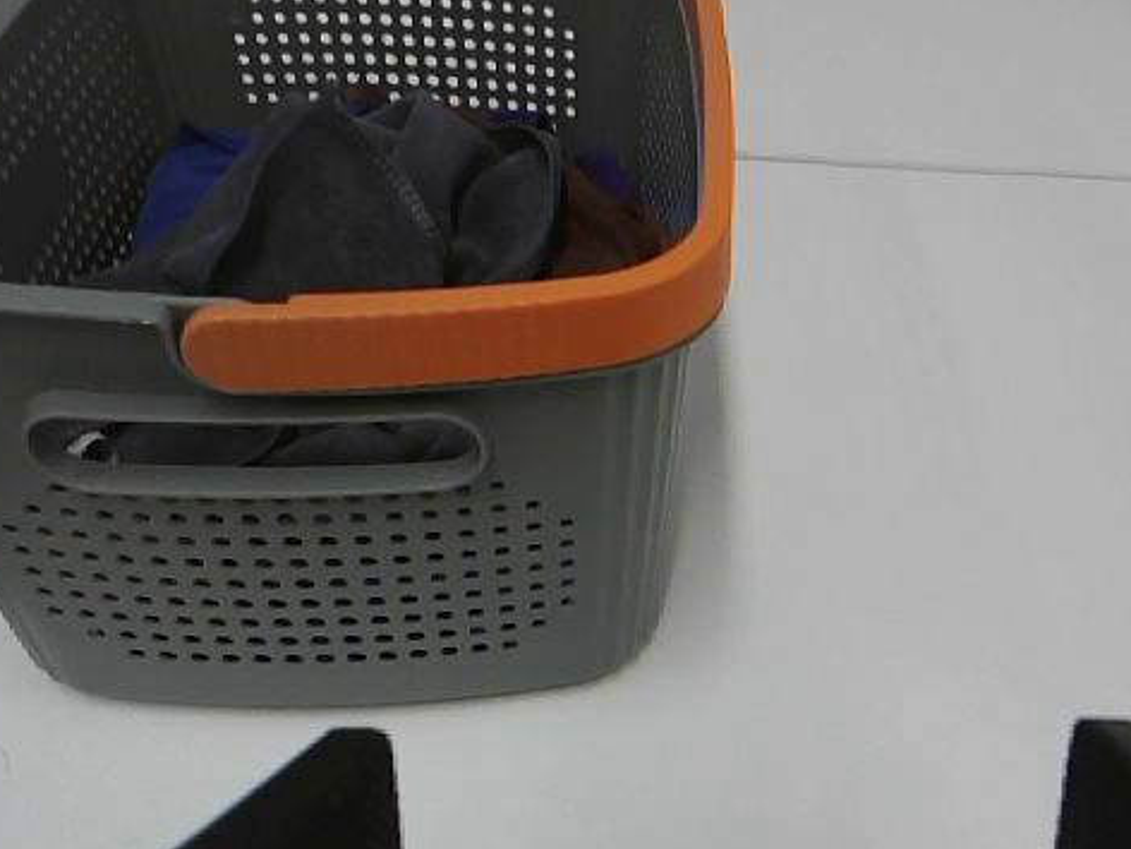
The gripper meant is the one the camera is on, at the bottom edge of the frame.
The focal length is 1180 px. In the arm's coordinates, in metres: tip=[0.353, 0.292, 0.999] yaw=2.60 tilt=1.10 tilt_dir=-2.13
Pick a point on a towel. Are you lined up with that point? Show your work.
Towel: at (358, 190)
Going straight down, the gripper lands: below the picture
Error right in the picture: about -0.127 m
Error up in the picture: about 0.324 m
Picture right, in the arm's axes = (cos(yaw), sin(yaw)) = (cos(2.60), sin(2.60)) = (-0.857, 0.516)
Picture up, in the arm's axes = (-sin(yaw), cos(yaw)) = (-0.516, -0.857)
Move = error right * picture right + error up * picture up = -0.127 * (-0.857, 0.516) + 0.324 * (-0.516, -0.857) = (-0.058, -0.343) m
New position = tip + move = (0.353, 0.292) + (-0.058, -0.343) = (0.295, -0.051) m
Distance to move = sqrt((-0.058)^2 + (-0.343)^2) = 0.348 m
Lined up (within 0.02 m)? 0.348 >= 0.02, so no
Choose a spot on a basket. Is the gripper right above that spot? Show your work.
Basket: at (327, 588)
Going straight down, the gripper lands: below the picture
Error right in the picture: about -0.114 m
Error up in the picture: about 0.174 m
Picture right, in the arm's axes = (cos(yaw), sin(yaw)) = (cos(2.60), sin(2.60)) = (-0.857, 0.516)
Picture up, in the arm's axes = (-sin(yaw), cos(yaw)) = (-0.516, -0.857)
Move = error right * picture right + error up * picture up = -0.114 * (-0.857, 0.516) + 0.174 * (-0.516, -0.857) = (0.008, -0.208) m
New position = tip + move = (0.353, 0.292) + (0.008, -0.208) = (0.361, 0.084) m
Distance to move = sqrt(0.008^2 + (-0.208)^2) = 0.208 m
Lined up (within 0.02 m)? 0.208 >= 0.02, so no
